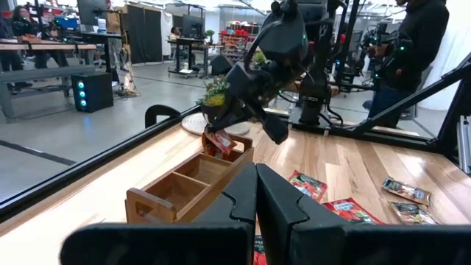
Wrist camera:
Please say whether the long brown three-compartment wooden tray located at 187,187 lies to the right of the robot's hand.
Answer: No.
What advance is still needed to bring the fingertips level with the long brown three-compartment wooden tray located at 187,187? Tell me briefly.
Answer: 0.213 m from the fingertips.
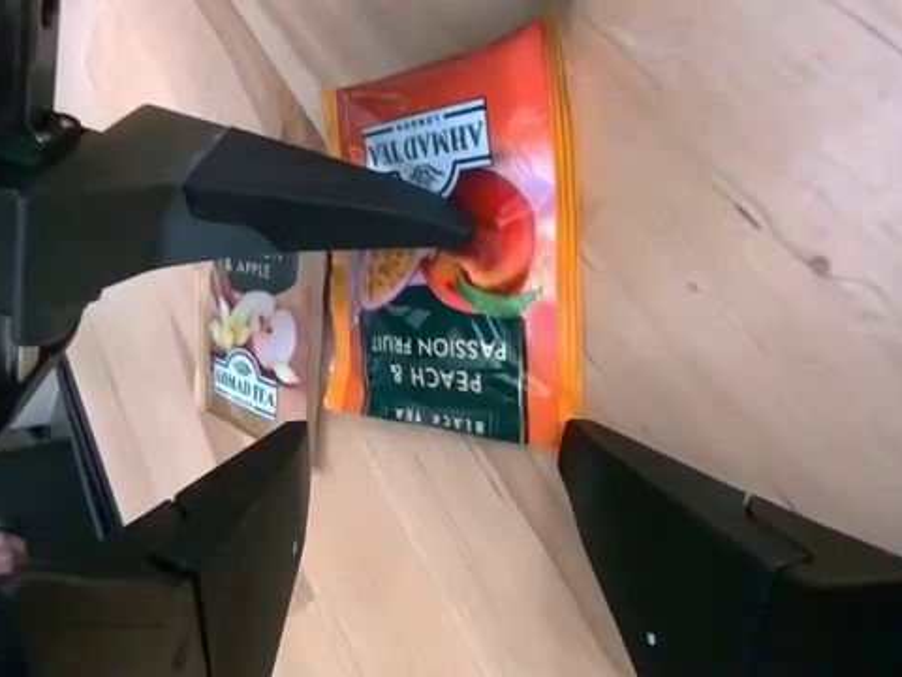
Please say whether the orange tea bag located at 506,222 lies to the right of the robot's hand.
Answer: Yes.
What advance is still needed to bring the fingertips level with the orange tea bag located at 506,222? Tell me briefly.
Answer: 0.020 m from the fingertips.
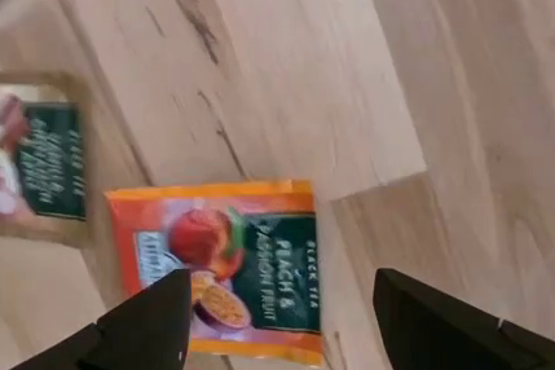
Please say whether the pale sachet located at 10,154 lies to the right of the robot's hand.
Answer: No.
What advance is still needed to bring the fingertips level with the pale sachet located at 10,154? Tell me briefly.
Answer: 0.062 m from the fingertips.
